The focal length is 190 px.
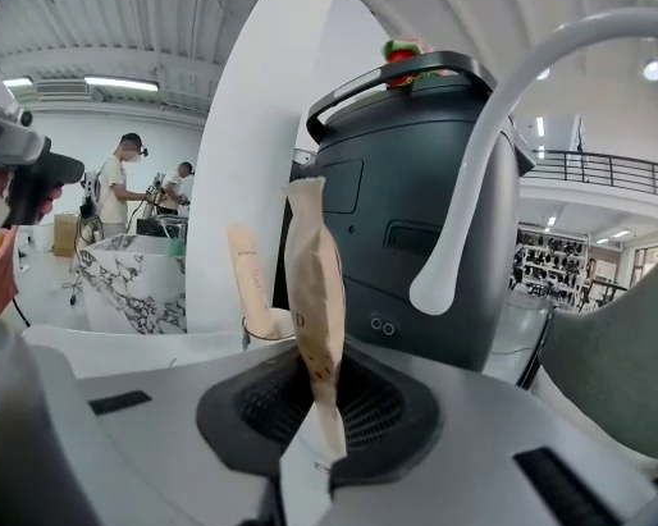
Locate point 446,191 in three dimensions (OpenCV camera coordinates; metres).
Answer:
(0.186, -0.110, 0.265)

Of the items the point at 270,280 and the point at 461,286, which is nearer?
the point at 461,286

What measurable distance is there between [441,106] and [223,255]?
56.8cm

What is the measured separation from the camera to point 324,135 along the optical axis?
1.611ft

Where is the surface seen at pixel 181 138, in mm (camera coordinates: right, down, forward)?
(-2937, -2376, 2789)

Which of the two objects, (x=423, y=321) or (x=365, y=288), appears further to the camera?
(x=365, y=288)

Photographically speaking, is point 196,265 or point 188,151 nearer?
point 196,265

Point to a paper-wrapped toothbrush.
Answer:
(311, 286)

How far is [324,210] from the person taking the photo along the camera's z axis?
466mm

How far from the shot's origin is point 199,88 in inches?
82.26

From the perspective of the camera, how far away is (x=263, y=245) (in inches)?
19.99

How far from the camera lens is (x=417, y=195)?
0.29 m

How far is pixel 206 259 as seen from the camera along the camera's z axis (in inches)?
16.91

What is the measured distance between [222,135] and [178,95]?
4.06 metres

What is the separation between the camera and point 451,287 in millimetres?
114

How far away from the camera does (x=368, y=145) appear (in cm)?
36.1

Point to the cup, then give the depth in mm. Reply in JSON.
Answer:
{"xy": [266, 330], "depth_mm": 232}

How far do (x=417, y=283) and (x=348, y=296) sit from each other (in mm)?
282

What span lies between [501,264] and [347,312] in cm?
29.9
